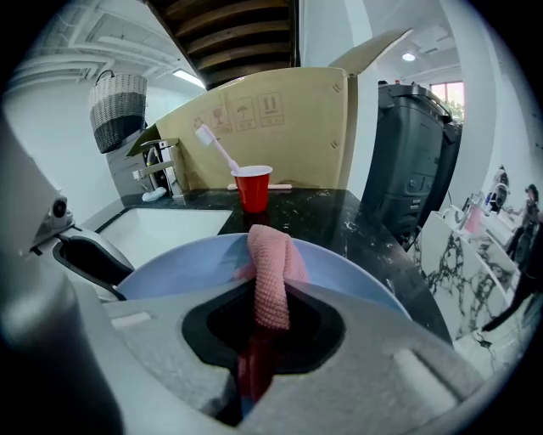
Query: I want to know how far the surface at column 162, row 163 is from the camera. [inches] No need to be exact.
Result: Its depth is about 10in.
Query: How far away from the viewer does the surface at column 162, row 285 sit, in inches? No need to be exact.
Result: The camera is 4in from the surface at column 162, row 285.
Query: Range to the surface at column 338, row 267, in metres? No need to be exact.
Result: Around 0.10m.
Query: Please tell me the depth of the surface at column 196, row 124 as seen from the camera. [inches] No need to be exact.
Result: 10in, roughly.
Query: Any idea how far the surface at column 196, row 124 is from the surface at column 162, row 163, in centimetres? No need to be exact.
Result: It's about 13cm.
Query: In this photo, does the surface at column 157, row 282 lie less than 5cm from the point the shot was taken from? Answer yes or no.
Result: no
